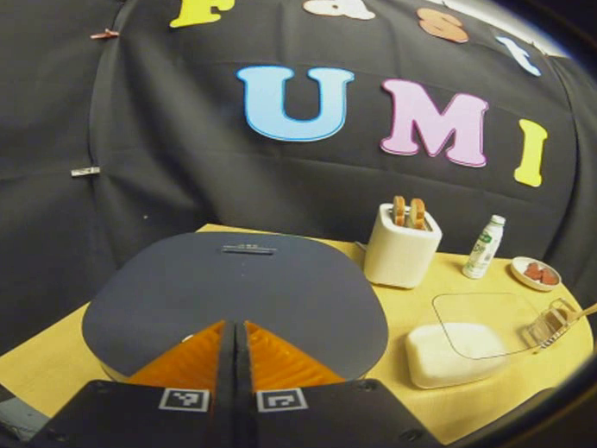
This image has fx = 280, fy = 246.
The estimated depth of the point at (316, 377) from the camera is 8.9 cm.
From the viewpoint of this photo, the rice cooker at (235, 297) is 18.0 cm away.
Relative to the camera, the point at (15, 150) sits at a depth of 45.1 cm.
